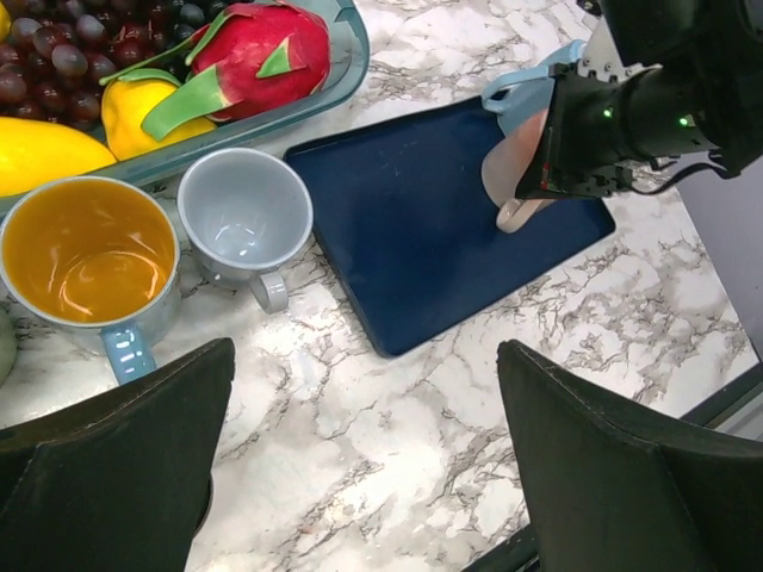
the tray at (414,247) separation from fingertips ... 31.8 cm
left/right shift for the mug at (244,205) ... left: 9.9 cm
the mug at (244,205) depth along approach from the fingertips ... 19.5 cm
